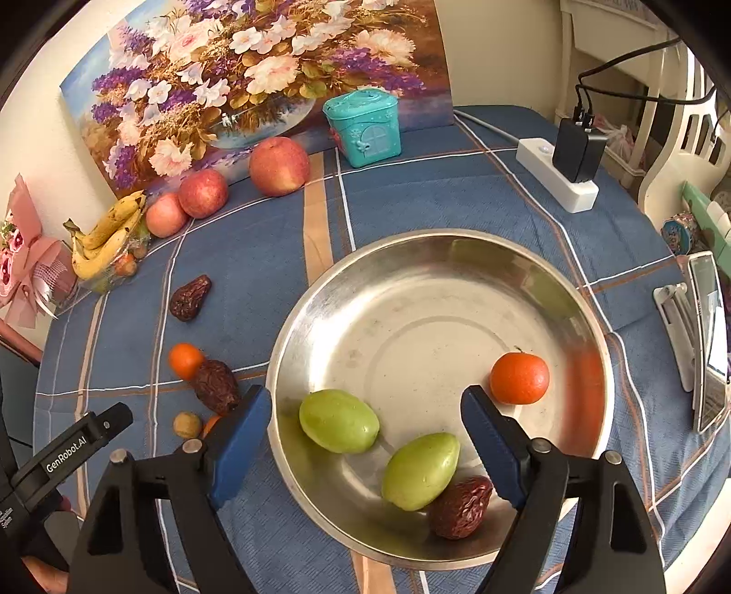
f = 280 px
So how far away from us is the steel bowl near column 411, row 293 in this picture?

The steel bowl near column 411, row 293 appears at a camera distance of 22.2 cm.

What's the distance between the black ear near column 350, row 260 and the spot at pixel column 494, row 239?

I don't see any black ear in this image.

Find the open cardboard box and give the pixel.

I don't see an open cardboard box.

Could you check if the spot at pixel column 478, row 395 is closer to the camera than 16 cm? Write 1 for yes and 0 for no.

1

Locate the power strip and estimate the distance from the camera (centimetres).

column 560, row 181, 22.6 cm

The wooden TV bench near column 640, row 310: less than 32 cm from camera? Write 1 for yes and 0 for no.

This photo doesn't show any wooden TV bench.

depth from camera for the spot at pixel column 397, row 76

Along the camera's viewing axis, the spot at pixel column 397, row 76 is 28.3 cm out.

